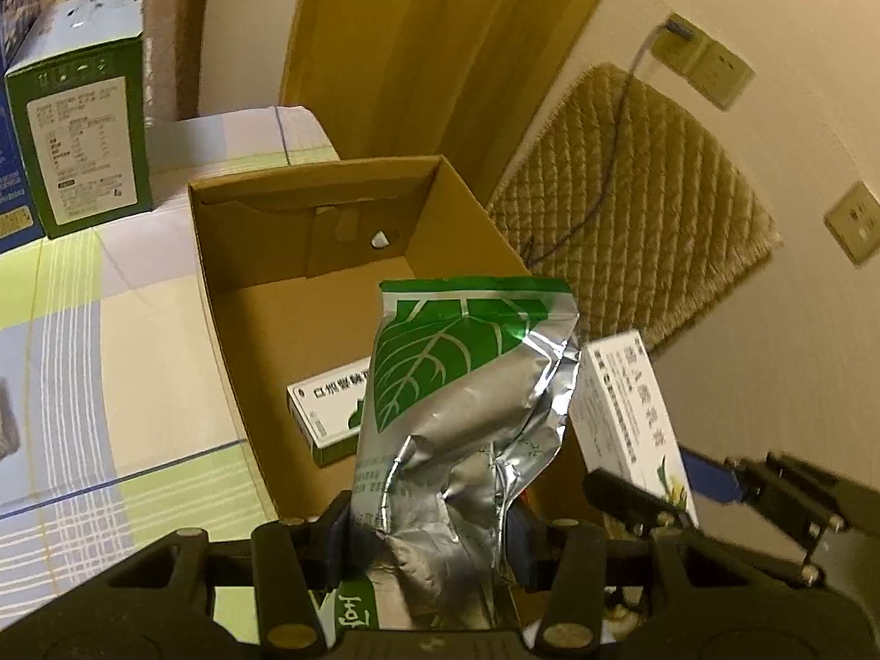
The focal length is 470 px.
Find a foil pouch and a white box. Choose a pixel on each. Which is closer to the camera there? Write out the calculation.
Foil pouch: pixel (474, 361), depth ≈ 13.2 cm
White box: pixel (618, 415), depth ≈ 19.0 cm
Depths: 13.2 < 19.0
Closer to the camera: foil pouch
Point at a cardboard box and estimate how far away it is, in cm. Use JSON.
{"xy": [86, 165], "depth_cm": 31.0}
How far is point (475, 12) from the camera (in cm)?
53.1
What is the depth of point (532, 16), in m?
0.57
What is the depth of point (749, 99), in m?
0.46
